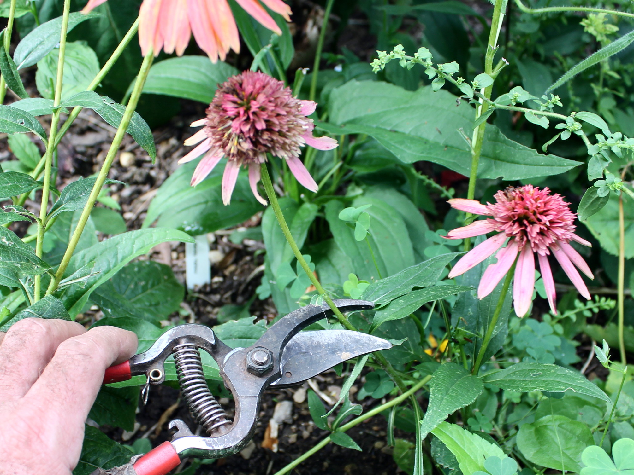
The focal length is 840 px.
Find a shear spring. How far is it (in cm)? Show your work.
Pixel: (198, 389)
Edge pixels: (179, 344), (217, 433)
Apparent span = √((217 − 179)² + (433 − 344)²) = 97 px
Real span ≈ 4.1 cm
Depth = focal length × real span / apparent span = 840 × 4.1 / 97 = 35.5 cm
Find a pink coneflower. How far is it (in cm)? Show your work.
Pixel: (254, 131)
Edge pixels: (180, 160), (314, 110)
Apparent span = √((314 − 180)² + (160 − 110)²) = 143 px
Real span ≈ 6.0 cm
Depth = focal length × real span / apparent span = 840 × 6.0 / 143 = 35.2 cm
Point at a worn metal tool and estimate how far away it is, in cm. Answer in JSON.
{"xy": [239, 378], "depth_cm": 37.0}
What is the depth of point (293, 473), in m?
0.497
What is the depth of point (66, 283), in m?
0.398
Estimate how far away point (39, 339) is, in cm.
35.5
